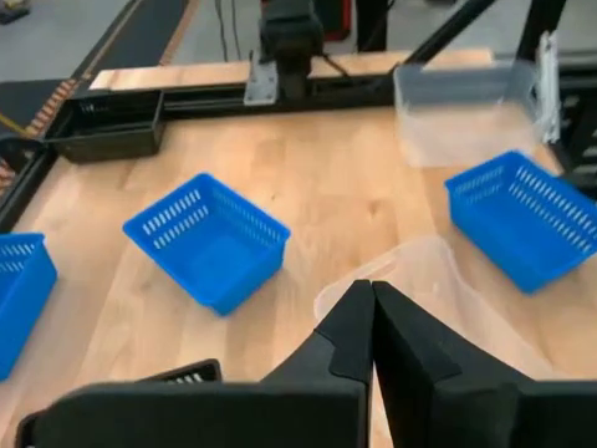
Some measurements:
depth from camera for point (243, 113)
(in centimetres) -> 65.8 cm.
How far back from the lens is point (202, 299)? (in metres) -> 0.399 m.
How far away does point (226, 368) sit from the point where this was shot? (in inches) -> 15.2 in.
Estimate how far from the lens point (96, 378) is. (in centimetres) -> 39.8 cm.
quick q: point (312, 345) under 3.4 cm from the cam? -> No.
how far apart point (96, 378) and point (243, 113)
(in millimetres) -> 428 mm.
